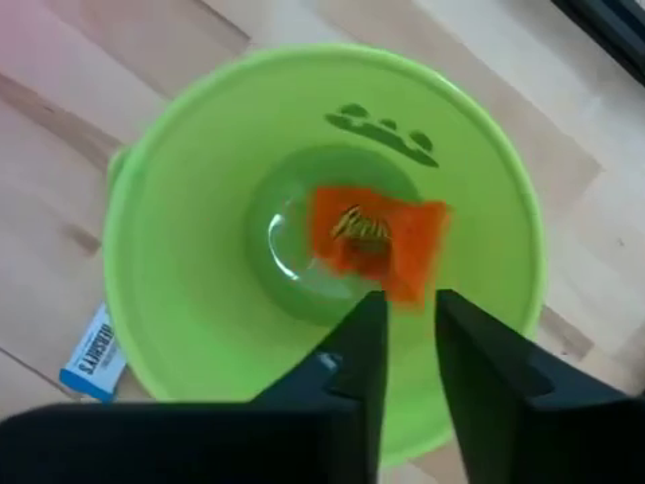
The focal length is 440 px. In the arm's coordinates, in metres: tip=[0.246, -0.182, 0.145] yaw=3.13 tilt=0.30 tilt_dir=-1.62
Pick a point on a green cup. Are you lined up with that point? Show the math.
Green cup: at (174, 214)
Spot straight below the gripper: (397, 264)
Offset right in the image ≈ -0.087 m
Offset up in the image ≈ 0.024 m
Image right, in the arm's axes = (cos(yaw), sin(yaw)) = (cos(3.13), sin(3.13)) = (-1.000, 0.012)
Image up, in the arm's axes = (-sin(yaw), cos(yaw)) = (-0.012, -1.000)
Move = offset right × image right + offset up × image up = -0.087 × (-1.000, 0.012) + 0.024 × (-0.012, -1.000) = (0.087, -0.025) m
New position = tip + move = (0.246, -0.182) + (0.087, -0.025) = (0.333, -0.207) m
Distance to move = √(0.087² + (-0.025)²) = 0.091 m
Lined up (within 0.02 m)? 0.091 ≥ 0.02, so no
